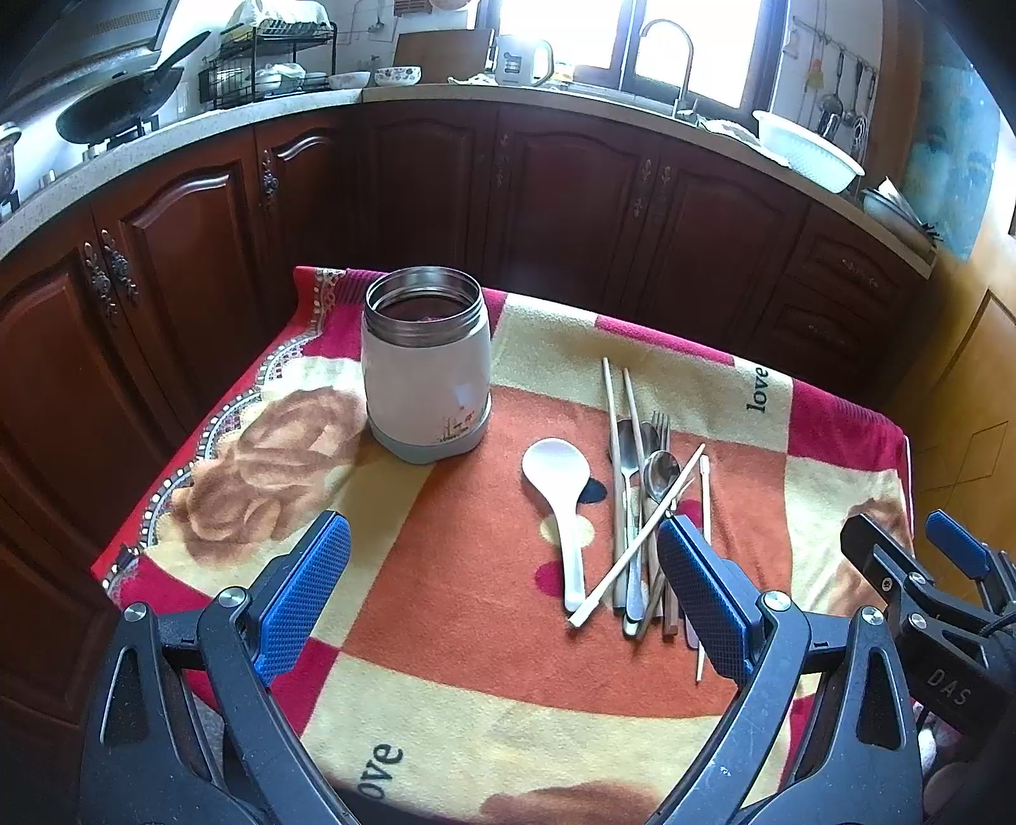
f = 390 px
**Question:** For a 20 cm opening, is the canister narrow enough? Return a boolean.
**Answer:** True

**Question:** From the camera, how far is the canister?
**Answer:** 24.9 cm

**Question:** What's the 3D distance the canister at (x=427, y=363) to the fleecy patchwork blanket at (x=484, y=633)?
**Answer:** 18.0 cm

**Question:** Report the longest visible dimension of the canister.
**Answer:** 15.2 cm

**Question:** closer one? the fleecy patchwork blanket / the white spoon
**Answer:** The fleecy patchwork blanket

